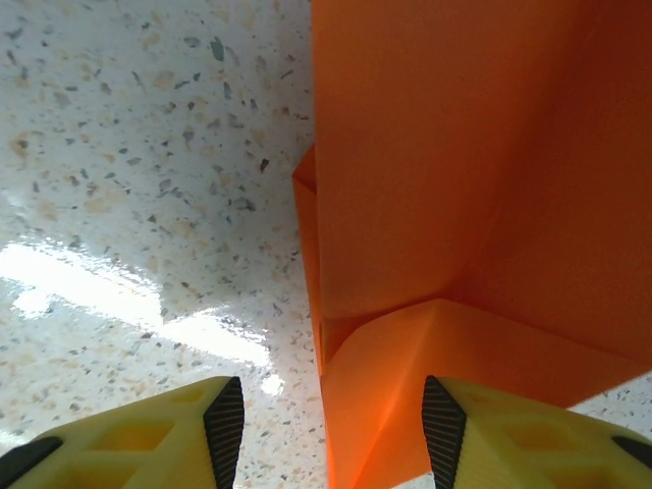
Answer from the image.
Report the horizontal and vertical correction that brings the gripper in line with the folded paper at (458, 153). A rough figure will do.
Answer: 3 cm to the right and 5 cm up, then it's aligned.
By how much should the gripper move forward to bring its tips level with the folded paper at (458, 153)? A rough figure will do.
Answer: Approx. 4 cm.
